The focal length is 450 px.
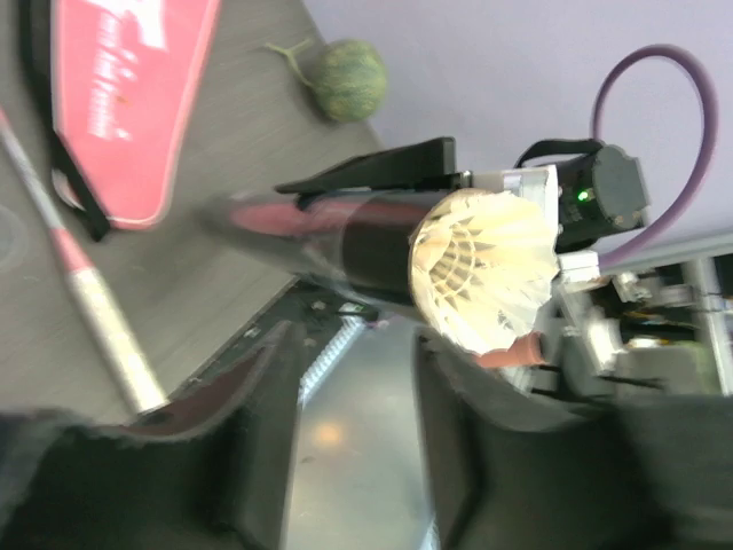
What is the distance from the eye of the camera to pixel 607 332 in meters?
1.319

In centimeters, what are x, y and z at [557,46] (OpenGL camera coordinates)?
(27.6, 33.7, -64.9)

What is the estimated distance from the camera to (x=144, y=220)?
18.56 inches

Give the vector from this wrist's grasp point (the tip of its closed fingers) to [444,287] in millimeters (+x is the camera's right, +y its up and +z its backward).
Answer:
(39, 14, -56)

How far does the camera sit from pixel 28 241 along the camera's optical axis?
1.345 feet

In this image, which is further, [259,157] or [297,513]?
[259,157]

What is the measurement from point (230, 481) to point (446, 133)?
805 millimetres

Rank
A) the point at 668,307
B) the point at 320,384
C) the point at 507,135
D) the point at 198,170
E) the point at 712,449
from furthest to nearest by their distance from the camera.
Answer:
the point at 668,307, the point at 507,135, the point at 320,384, the point at 198,170, the point at 712,449

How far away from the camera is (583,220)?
0.289 metres

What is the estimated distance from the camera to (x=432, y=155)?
0.267 m

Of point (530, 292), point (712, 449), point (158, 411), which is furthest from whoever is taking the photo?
point (530, 292)

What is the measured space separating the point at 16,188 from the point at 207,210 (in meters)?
0.190

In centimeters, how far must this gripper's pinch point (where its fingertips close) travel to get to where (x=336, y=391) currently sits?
52.0

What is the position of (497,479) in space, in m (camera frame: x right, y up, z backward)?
(0.018, -0.028, -0.062)

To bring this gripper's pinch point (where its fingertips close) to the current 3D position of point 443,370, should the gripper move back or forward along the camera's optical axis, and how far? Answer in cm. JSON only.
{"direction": "back", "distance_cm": 4.9}

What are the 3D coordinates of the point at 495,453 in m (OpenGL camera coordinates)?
(0.018, -0.025, -0.063)

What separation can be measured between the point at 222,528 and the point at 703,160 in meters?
0.421

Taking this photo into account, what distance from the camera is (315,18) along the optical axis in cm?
79.6

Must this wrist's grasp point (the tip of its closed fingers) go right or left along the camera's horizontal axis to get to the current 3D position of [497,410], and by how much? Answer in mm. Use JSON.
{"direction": "right", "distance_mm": 25}

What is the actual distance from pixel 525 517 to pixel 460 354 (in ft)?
0.177

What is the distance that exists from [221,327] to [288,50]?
452 millimetres

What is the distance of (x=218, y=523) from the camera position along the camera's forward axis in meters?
0.070

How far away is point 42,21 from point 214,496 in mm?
570

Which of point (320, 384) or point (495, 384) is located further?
point (320, 384)

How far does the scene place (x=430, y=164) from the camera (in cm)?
27.0

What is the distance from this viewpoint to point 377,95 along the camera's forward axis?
0.687 meters

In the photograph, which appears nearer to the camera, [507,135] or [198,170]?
[198,170]
